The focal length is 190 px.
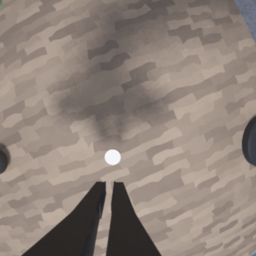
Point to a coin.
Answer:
(113,157)

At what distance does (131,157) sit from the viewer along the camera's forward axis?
26.2 cm

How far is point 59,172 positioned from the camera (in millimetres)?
259

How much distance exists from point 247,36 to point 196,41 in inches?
4.15

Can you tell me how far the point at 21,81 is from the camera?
9.58 inches

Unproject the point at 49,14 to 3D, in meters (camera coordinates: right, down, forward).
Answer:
(-0.119, -0.173, 0.235)

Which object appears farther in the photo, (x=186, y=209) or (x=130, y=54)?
(x=186, y=209)

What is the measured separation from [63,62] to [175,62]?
6.21 inches

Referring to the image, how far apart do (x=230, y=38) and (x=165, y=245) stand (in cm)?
36.5

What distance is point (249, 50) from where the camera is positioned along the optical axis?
0.25 meters

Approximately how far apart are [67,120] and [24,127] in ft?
0.23

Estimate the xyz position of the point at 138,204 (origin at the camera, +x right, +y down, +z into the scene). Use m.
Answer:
(0.016, 0.115, 0.270)

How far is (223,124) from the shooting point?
264 millimetres

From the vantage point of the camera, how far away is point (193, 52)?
251 mm

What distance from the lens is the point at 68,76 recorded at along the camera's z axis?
247 mm

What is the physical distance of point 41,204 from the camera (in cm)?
26.3
